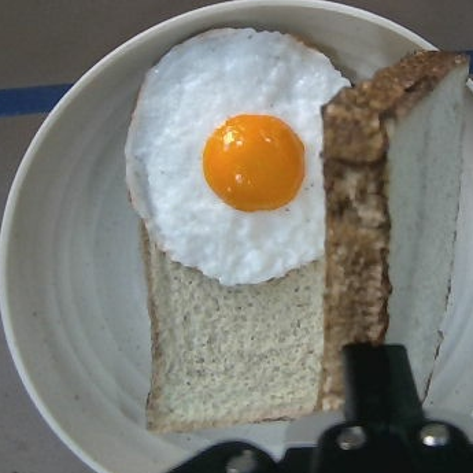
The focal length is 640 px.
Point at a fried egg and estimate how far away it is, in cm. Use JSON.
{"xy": [251, 163], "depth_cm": 21.9}
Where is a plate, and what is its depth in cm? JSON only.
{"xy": [45, 279], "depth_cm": 22.7}
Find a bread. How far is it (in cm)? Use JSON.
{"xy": [355, 222], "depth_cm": 15.5}
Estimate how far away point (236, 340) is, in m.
0.240
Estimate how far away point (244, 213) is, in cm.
22.5
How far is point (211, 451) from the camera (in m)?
0.108
